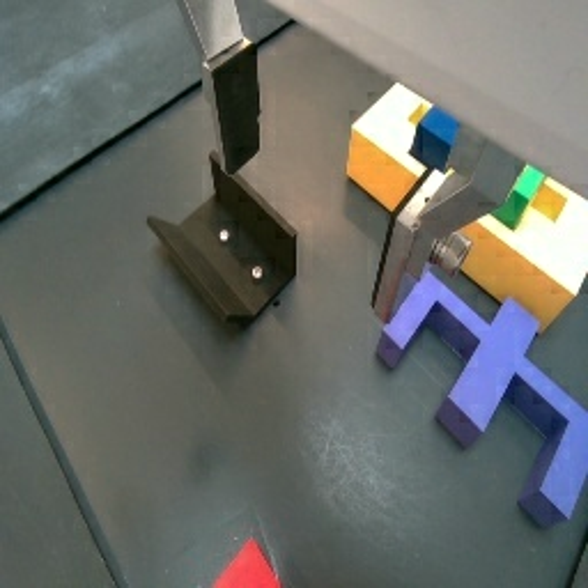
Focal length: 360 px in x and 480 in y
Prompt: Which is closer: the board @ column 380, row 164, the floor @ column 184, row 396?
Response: floor

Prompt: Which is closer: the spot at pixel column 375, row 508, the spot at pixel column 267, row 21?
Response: spot at pixel column 375, row 508

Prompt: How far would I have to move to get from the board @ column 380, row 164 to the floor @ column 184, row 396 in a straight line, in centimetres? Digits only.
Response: 25.8

